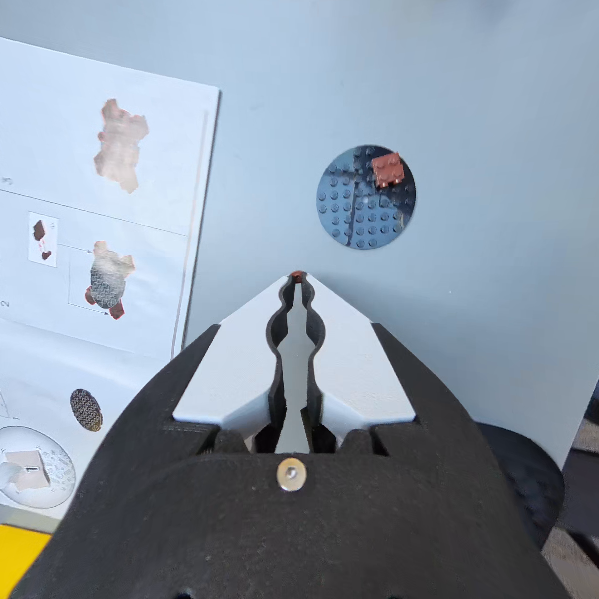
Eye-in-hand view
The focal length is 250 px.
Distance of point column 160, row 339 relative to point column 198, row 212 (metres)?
0.102 metres.
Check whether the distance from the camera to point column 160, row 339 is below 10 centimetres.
No.
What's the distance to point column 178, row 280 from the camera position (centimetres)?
18.7 centimetres.
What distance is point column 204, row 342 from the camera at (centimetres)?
8.8 centimetres.
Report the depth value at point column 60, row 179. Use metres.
0.179 metres.
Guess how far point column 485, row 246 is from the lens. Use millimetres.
168 millimetres.
